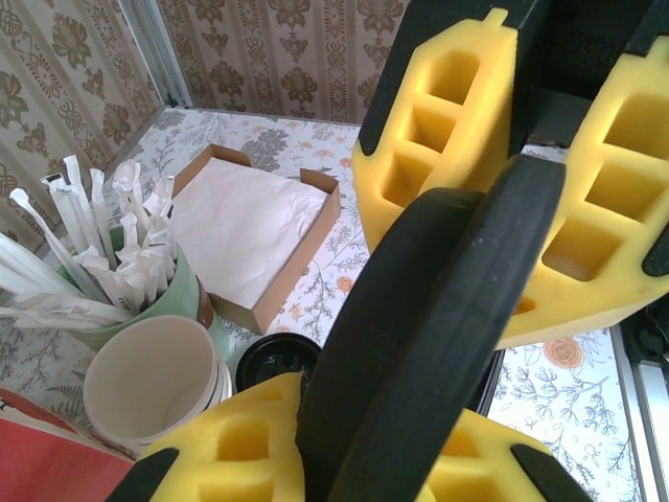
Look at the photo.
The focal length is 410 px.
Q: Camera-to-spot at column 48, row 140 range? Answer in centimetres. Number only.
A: 56.4
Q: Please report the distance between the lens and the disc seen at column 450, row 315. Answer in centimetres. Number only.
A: 4.5
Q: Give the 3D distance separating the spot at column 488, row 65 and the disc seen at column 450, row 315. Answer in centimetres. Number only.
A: 6.0
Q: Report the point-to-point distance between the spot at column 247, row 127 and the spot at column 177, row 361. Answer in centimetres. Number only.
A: 47.6
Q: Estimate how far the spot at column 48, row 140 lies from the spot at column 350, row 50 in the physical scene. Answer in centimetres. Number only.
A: 46.7
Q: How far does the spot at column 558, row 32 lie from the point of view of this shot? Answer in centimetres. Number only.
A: 9.8
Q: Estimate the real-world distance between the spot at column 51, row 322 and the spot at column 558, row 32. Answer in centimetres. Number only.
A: 30.0
